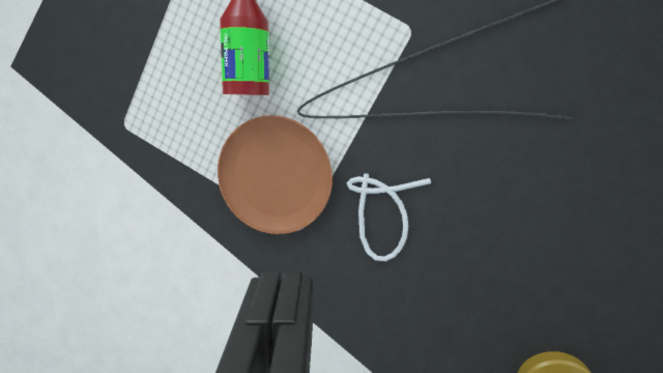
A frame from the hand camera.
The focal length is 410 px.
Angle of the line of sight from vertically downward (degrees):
16
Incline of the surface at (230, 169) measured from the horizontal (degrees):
20
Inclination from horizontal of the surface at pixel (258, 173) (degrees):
0
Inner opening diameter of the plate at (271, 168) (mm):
148
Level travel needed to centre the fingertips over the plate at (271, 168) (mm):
119
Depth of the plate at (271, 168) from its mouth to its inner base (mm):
11
